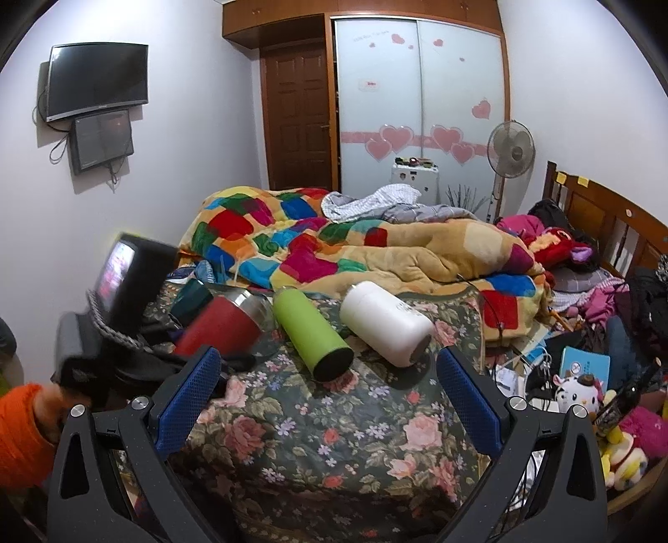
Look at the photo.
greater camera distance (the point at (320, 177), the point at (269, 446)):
the point at (320, 177)
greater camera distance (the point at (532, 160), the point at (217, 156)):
the point at (217, 156)
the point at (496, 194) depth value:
5.2 feet
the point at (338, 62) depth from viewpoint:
5.3 feet
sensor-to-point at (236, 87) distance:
6.6 feet
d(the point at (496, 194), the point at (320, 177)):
6.2 feet
